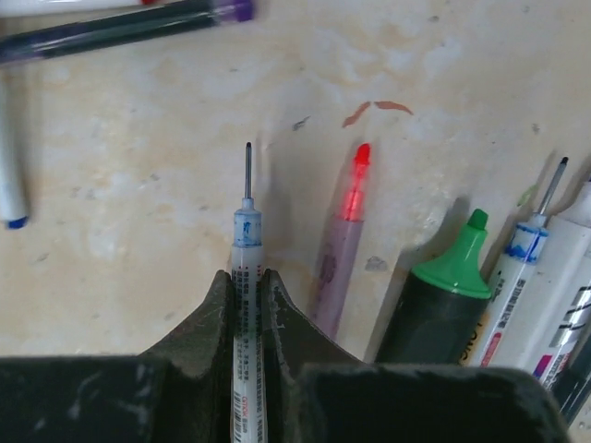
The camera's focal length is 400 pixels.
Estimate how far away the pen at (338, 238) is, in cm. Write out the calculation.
True size ≈ 1.1 cm
Edges: (327, 236), (358, 243)
Size in the image = √((358 − 327)² + (243 − 236)²) = 32 px
Distance = focal length × true size ÷ size in the image = 400 × 1.1 ÷ 32 = 13.8 cm
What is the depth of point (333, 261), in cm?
14.8
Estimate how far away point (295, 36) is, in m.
0.132
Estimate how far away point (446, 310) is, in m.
0.134
